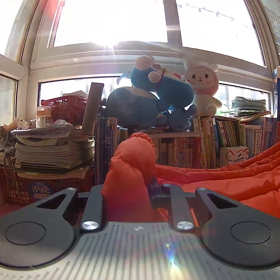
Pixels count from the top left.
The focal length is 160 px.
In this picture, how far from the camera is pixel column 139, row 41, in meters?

0.63 m.

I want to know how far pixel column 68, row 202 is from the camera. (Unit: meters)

0.08 m.

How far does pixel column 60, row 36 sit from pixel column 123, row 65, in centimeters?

40 cm.

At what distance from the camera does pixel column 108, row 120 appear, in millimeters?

465 mm.

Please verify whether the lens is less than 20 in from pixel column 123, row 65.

No.

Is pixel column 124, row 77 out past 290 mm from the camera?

Yes.

